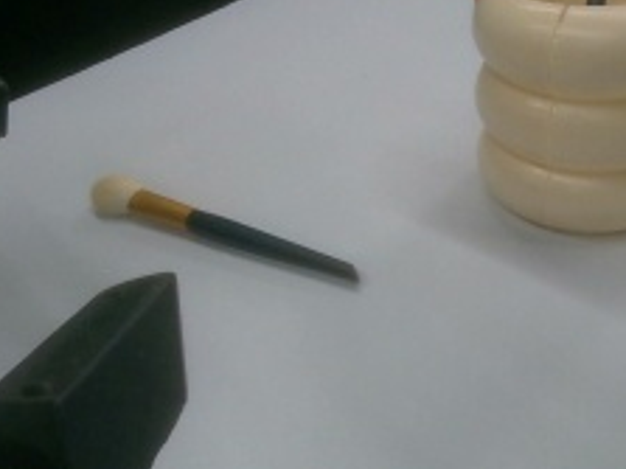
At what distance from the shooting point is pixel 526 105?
9.45 inches

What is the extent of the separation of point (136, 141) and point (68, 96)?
0.381ft

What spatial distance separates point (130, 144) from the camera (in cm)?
41.5

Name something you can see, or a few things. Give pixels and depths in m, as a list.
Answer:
- loose brush (220, 231): 0.308 m

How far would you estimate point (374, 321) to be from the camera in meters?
0.251

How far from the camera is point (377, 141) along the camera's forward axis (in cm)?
36.0

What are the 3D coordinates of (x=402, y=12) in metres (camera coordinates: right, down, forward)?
(0.075, -0.182, 0.505)

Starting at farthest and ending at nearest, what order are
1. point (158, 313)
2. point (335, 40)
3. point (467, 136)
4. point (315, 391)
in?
point (335, 40) → point (467, 136) → point (315, 391) → point (158, 313)

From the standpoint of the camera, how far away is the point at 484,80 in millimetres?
263

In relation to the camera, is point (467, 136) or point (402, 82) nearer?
point (467, 136)

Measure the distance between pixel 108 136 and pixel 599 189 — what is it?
32.2 centimetres

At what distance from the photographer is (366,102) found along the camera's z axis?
399 mm

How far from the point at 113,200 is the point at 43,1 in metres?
0.475

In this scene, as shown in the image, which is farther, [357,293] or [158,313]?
[357,293]

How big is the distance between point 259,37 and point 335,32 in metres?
0.065

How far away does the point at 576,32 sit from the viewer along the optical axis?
209 millimetres

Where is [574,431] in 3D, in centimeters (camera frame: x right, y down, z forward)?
(8.7, 6.6, 19.4)

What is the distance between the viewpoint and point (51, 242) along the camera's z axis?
34.2 centimetres
